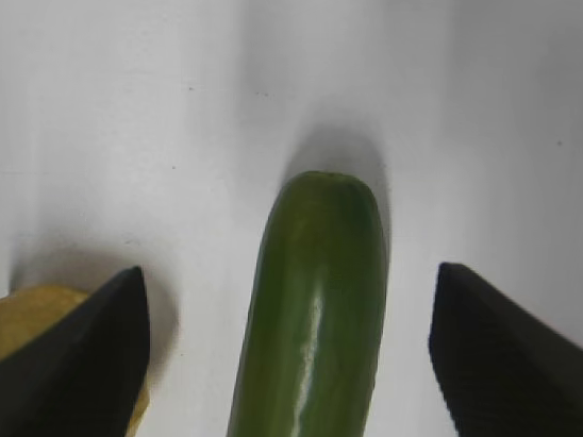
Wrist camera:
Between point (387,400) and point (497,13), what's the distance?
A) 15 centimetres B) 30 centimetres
A
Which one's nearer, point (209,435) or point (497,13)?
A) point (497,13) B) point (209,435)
A
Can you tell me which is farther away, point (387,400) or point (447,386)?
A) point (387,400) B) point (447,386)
A
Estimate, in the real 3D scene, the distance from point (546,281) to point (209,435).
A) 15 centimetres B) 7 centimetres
A
